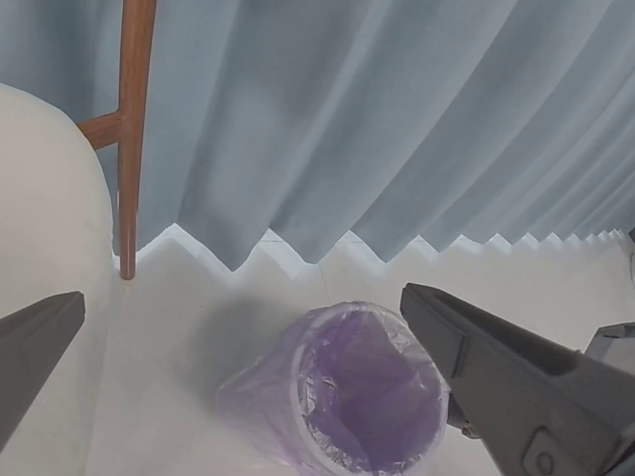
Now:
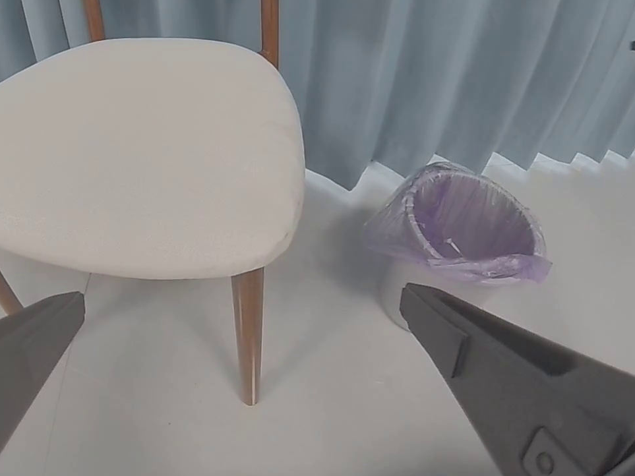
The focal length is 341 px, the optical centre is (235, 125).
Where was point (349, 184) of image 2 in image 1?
[234, 264]
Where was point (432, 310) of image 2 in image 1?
on the gripper
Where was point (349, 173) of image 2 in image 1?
[235, 253]
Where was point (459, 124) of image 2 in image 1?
[381, 204]
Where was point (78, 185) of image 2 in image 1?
out of view
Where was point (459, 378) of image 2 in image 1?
on the gripper
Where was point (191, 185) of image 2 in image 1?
out of view
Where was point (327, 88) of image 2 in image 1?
[223, 152]
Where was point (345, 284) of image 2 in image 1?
[207, 397]
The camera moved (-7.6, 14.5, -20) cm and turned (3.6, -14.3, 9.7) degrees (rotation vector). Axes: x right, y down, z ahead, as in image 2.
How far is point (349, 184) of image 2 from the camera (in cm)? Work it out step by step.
In image 1: (234, 264)
Lens distortion: too large to triangulate
Depth ~ 77.6 cm
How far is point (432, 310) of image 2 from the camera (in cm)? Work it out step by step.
In image 1: it moves with the camera, so can't triangulate
Depth ~ 7.8 cm
